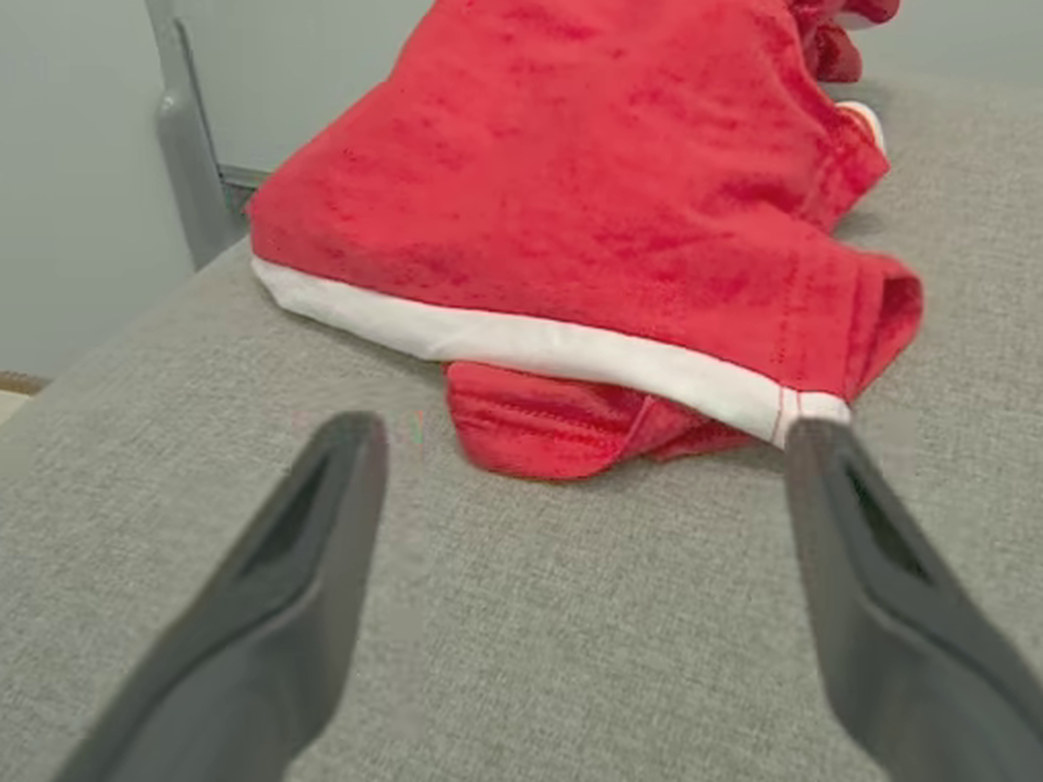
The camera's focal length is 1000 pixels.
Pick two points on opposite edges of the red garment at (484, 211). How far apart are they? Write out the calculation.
True span ≈ 21.0 cm
Endpoints: (254, 238), (886, 165)
Apparent span = √((886 − 254)² + (238 − 165)²) = 636 px
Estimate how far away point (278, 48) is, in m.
1.017
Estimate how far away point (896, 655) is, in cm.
7.9
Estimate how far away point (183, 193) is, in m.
0.873
